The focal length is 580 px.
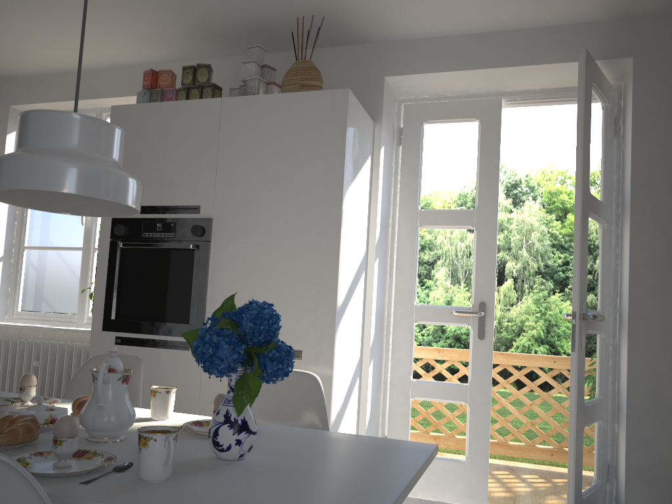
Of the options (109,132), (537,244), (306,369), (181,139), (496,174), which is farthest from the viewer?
(537,244)

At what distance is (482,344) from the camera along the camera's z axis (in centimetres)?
329

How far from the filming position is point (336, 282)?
2721 mm

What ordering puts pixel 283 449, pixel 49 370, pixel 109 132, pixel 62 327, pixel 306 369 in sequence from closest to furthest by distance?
1. pixel 283 449
2. pixel 109 132
3. pixel 306 369
4. pixel 49 370
5. pixel 62 327

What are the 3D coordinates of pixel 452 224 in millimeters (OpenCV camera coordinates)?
(682, -297, 3406)

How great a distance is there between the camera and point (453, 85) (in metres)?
3.35

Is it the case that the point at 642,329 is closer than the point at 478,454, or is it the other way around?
the point at 642,329

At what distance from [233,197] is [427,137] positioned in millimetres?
10048

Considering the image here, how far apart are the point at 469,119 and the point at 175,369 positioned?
2183mm

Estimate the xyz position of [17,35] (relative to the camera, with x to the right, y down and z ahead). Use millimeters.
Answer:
(-1912, -1434, 3490)

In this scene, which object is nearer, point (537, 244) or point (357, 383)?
point (357, 383)

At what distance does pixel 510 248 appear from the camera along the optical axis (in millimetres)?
11888

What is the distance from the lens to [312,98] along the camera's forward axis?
285cm

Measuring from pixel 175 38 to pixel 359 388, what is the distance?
2.29 m

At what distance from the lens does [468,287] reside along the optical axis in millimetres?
11977

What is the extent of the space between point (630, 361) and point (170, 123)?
2.61m

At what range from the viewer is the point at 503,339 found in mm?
11766

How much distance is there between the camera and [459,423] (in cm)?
540

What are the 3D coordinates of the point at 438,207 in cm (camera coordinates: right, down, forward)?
(214, -141, 1221)

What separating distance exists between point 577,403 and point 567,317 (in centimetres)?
39

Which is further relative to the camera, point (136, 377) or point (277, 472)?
point (136, 377)

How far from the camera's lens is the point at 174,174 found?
3.05 m

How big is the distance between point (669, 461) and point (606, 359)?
0.55 metres
